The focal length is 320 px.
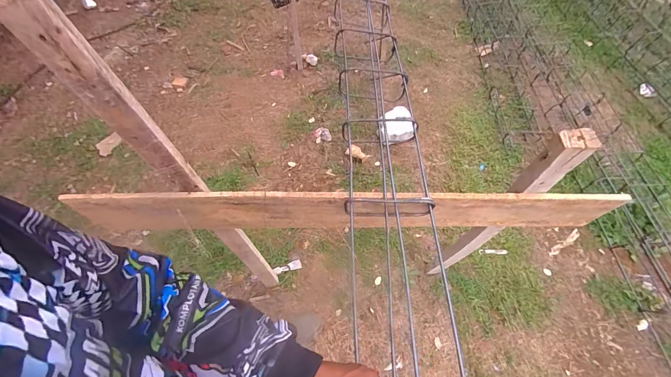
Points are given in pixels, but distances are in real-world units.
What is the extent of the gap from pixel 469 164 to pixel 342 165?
684 mm

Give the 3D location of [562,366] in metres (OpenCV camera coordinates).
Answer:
(0.841, 0.662, 1.199)

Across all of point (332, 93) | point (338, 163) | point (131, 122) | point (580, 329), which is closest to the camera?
point (131, 122)

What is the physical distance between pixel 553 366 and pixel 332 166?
4.146 ft

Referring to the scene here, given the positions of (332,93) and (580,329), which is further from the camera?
(332,93)

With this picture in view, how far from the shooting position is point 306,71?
2.143 metres

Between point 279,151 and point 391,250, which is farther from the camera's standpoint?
point 279,151

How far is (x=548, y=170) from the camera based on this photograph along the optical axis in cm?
60.5

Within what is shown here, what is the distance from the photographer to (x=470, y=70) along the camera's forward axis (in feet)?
6.996

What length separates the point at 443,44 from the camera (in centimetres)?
229.1

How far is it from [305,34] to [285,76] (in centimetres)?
50.9

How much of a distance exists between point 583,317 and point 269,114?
5.957 ft

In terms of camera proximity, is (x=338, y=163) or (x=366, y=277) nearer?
(x=366, y=277)

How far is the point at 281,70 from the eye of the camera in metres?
2.130

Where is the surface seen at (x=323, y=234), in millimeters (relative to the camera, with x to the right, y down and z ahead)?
(-57, 214, 1521)

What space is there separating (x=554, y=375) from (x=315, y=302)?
0.930 m

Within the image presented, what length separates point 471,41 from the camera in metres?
2.262

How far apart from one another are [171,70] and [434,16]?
1943 millimetres

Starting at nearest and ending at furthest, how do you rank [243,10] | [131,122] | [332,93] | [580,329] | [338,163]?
1. [131,122]
2. [580,329]
3. [338,163]
4. [332,93]
5. [243,10]

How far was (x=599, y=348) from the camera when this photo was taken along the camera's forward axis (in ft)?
4.028

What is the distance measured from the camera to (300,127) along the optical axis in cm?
191.2

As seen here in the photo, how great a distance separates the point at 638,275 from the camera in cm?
134.7

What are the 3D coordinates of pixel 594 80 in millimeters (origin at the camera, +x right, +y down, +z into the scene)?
(1582, -657, 1972)
